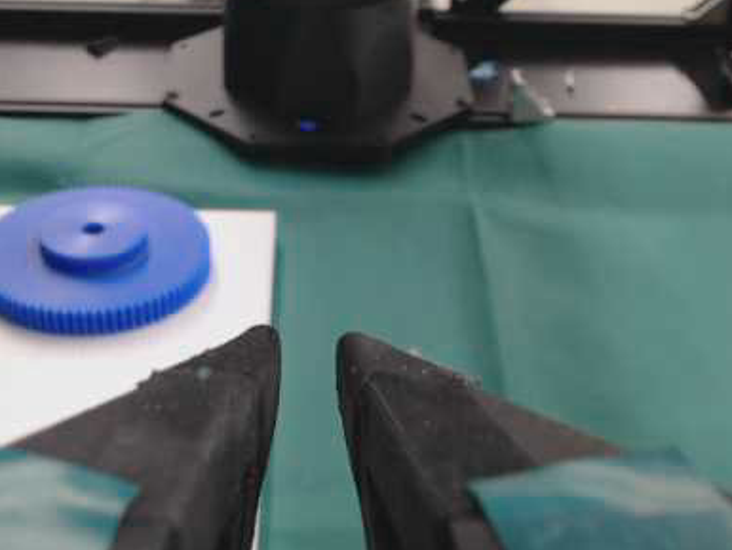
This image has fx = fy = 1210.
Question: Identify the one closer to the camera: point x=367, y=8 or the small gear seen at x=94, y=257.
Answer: The small gear seen at x=94, y=257

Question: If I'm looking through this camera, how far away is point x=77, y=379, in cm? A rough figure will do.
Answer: 56 cm

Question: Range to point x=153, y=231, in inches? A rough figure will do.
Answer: 26 in

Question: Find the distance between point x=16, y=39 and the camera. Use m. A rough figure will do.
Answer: 0.93 m

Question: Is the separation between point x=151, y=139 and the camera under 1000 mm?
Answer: Yes

